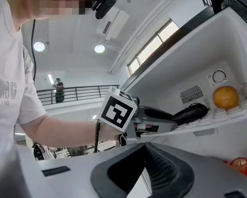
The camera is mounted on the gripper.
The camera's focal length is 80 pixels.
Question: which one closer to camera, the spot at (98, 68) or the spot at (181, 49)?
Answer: spot at (181, 49)

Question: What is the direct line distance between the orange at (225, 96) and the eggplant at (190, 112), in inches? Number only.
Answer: 3.8

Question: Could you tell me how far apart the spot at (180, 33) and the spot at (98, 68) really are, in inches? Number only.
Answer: 219.4

